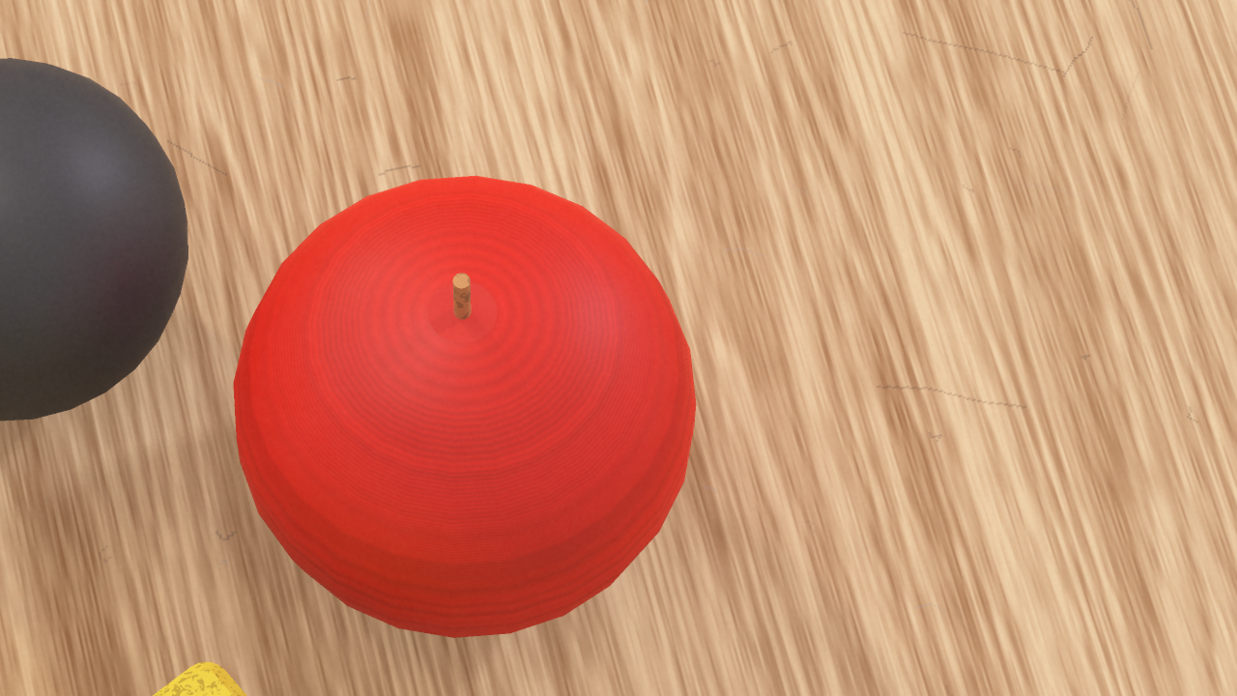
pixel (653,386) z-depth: 63.4 cm
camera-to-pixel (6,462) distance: 68.4 cm
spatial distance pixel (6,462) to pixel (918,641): 14.8 cm
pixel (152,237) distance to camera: 65.5 cm
